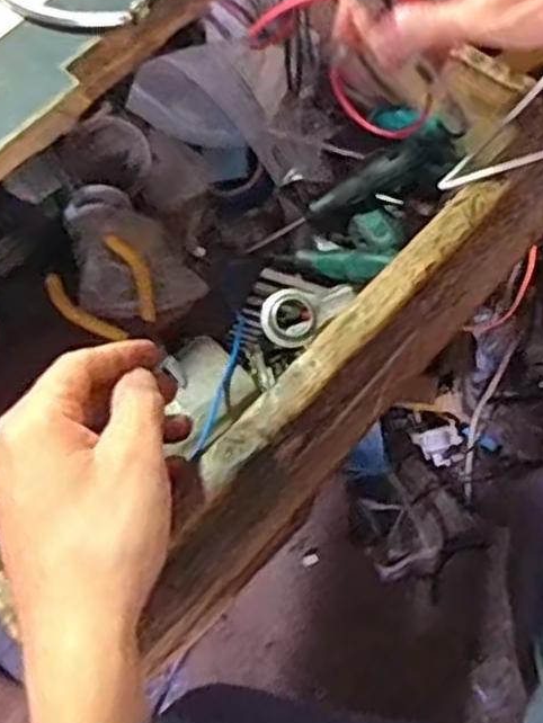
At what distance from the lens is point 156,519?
13.45 inches

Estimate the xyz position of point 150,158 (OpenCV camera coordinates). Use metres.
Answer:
(-0.082, -0.139, 0.575)

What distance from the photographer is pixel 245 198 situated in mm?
583

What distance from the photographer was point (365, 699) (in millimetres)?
1097

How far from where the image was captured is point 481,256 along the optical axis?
49.3 cm

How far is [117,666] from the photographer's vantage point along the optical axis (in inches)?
12.45

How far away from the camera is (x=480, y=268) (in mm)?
499

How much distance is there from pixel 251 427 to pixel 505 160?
209 mm

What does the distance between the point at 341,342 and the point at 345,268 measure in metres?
0.109

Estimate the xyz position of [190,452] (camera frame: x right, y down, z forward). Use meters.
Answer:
(-0.043, 0.048, 0.462)

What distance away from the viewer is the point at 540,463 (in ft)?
3.591

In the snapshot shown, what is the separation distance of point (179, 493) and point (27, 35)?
23.9cm

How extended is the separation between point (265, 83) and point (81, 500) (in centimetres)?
30.4

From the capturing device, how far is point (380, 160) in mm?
515

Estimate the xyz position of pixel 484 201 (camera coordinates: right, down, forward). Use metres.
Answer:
(0.114, -0.086, 0.442)

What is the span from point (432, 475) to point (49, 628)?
884mm

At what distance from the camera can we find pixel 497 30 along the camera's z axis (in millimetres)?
359
